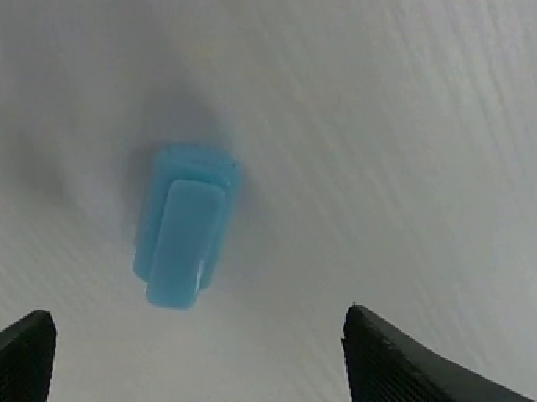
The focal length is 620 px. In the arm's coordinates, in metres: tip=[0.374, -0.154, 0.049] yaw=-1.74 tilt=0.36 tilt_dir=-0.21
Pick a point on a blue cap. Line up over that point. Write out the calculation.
Blue cap: pixel (198, 179)
Going straight down, the gripper lands at: (193, 260)
Gap right in the image ≈ 0.002 m
Gap up in the image ≈ 0.025 m
Image right, in the arm's axes = (cos(yaw), sin(yaw)) = (cos(-1.74), sin(-1.74)) = (-0.168, -0.986)
Image up, in the arm's axes = (-sin(yaw), cos(yaw)) = (0.986, -0.168)
Move = gap right · image right + gap up · image up = 0.002 · (-0.168, -0.986) + 0.025 · (0.986, -0.168) = (0.024, -0.006) m
Target = tip + move = (0.374, -0.154) + (0.024, -0.006) = (0.398, -0.160) m
Length of the move = √(0.024² + (-0.006)²) = 0.025 m
Lined up before moving (within 0.02 m)? 0.025 ≥ 0.02, so no
